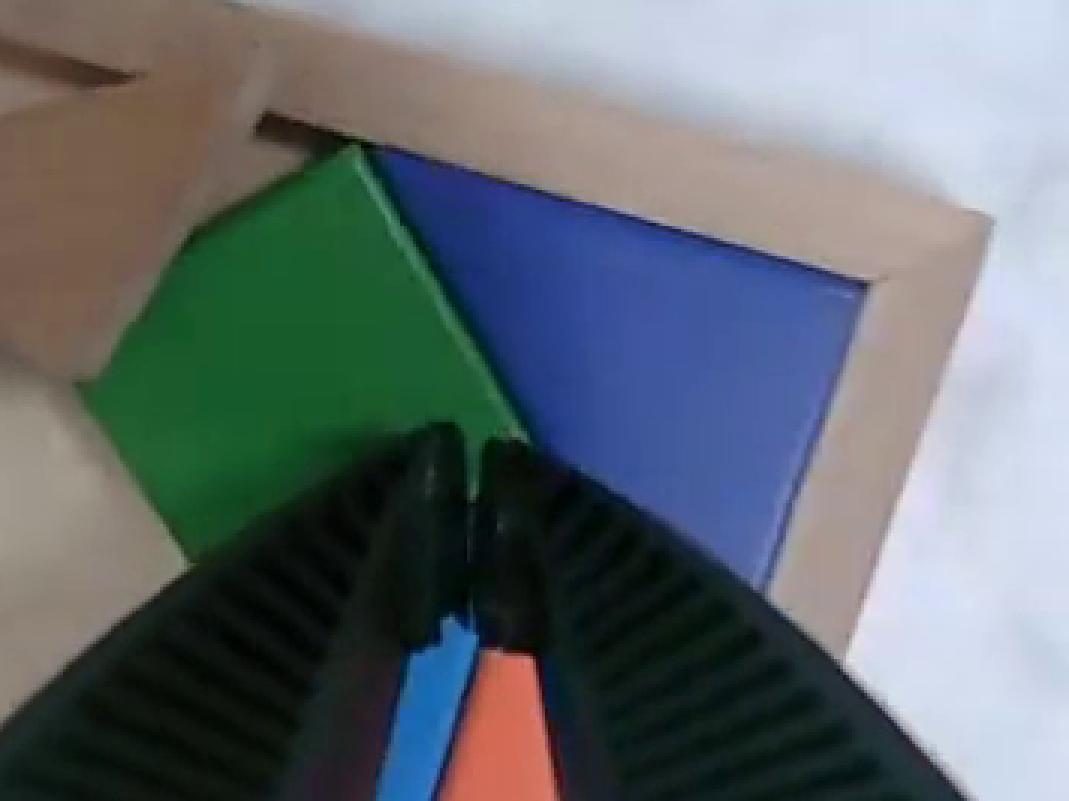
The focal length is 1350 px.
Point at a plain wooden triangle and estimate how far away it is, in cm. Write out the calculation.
Position in the image: (37, 215)
Edge pixels: (39, 107), (116, 339)
Apparent size = sqrt((116 - 39)^2 + (339 - 107)^2) = 244 px
Actual size ≈ 2.3 cm
Depth = focal length * actual size / apparent size = 1350 * 2.3 / 244 = 12.7 cm
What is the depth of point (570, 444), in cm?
12.8
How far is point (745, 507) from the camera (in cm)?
12.9
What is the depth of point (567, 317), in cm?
12.7
